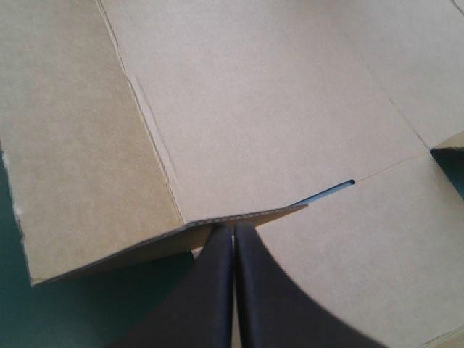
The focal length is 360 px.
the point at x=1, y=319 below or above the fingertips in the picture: below
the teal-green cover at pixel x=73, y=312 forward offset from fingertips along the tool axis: 6.2 centimeters
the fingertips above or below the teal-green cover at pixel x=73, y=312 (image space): above
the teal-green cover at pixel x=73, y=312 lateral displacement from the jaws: 9.0 centimeters to the left
